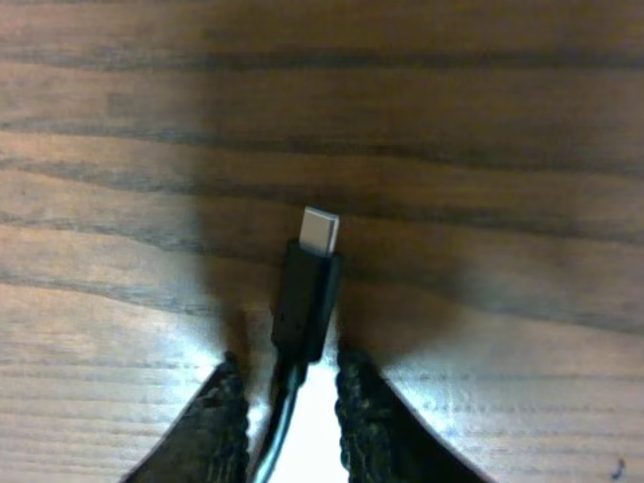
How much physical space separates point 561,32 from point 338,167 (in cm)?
4.2

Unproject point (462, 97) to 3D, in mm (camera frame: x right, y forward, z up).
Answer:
(24, 79, 25)

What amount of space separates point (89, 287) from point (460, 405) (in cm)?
8.6

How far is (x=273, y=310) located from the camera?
9.3 centimetres

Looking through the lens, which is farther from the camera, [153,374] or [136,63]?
[153,374]

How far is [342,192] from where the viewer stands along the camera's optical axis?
8.5 cm

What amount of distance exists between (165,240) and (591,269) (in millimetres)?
84

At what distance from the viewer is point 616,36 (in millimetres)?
75

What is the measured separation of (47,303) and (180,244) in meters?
0.04

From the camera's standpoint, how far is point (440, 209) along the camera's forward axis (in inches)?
3.34

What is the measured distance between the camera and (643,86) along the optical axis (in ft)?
0.25

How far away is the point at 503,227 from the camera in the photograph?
0.280 ft

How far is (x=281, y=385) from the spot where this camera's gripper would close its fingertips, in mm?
3

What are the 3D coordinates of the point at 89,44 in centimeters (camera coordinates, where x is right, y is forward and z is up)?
(-4.4, 7.8, 3.7)

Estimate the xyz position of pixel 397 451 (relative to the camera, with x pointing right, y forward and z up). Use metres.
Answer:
(0.011, 0.064, -0.030)

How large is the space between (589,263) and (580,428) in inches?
1.48

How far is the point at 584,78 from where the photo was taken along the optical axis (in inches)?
3.04

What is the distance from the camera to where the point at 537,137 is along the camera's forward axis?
80mm

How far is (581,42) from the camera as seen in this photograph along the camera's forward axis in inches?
2.97

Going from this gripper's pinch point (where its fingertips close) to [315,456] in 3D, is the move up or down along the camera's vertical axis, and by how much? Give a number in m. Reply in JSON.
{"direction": "down", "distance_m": 0.017}

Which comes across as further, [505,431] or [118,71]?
[505,431]

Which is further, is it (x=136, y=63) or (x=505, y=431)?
(x=505, y=431)

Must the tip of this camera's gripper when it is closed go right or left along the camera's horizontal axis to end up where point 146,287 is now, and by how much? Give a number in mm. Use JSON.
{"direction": "left", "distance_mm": 29}

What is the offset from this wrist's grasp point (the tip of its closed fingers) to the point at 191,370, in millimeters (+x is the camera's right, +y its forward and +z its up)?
(-21, 4, 4)

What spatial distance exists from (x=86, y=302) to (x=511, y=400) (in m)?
0.10
